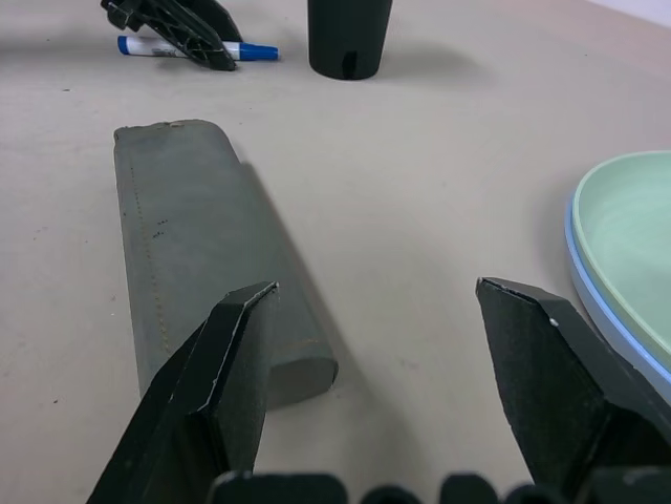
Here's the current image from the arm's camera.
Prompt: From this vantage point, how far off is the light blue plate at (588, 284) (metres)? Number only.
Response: 0.140

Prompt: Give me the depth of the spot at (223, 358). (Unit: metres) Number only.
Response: 0.067

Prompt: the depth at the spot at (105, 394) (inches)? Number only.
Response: 4.7

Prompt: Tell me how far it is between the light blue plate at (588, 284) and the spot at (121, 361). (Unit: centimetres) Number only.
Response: 15.6

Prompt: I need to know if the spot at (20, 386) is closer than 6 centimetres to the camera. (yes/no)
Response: no

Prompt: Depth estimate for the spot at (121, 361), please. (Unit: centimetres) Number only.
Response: 12.8

